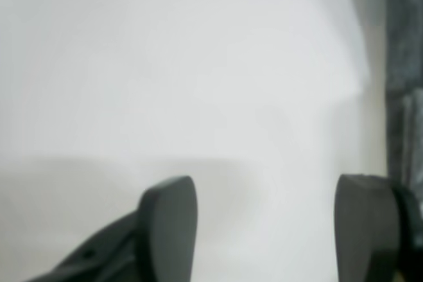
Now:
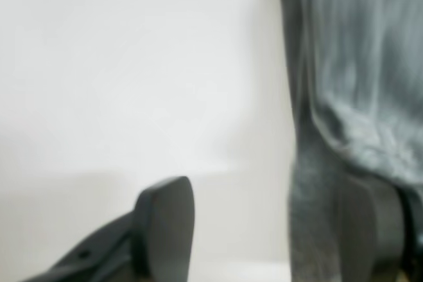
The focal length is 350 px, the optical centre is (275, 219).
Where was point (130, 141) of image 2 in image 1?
out of view
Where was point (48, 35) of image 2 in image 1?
hidden
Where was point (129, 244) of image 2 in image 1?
on the gripper
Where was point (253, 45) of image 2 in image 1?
out of view
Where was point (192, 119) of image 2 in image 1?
out of view
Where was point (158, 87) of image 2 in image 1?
out of view
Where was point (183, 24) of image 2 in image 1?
out of view
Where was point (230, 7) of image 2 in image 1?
out of view
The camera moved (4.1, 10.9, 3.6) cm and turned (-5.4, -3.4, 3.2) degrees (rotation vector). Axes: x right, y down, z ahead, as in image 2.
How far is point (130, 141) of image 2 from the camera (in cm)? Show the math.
In image 1: out of view, so can't triangulate
Depth by eye ~ 18.0 cm
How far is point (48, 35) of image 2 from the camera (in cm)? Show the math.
In image 1: hidden, so can't triangulate
Depth by eye ~ 17.6 cm
